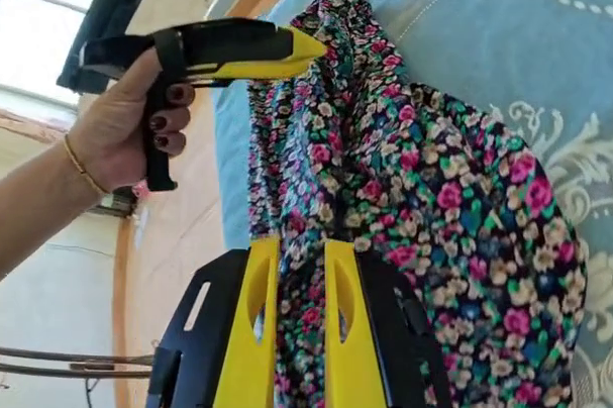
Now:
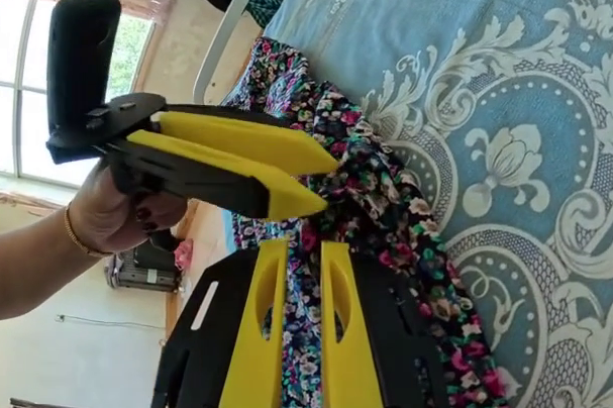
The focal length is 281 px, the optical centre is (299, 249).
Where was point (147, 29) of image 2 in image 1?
out of view
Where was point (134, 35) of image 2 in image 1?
out of view
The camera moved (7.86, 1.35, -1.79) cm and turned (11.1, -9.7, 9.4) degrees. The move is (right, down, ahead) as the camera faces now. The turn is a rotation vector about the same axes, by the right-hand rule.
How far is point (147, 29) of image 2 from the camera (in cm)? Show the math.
Match in image 1: out of view, so can't triangulate
Depth by eye ≈ 220.0 cm
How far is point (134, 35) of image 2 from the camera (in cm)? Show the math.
Match in image 1: out of view, so can't triangulate
Depth by eye ≈ 220.9 cm
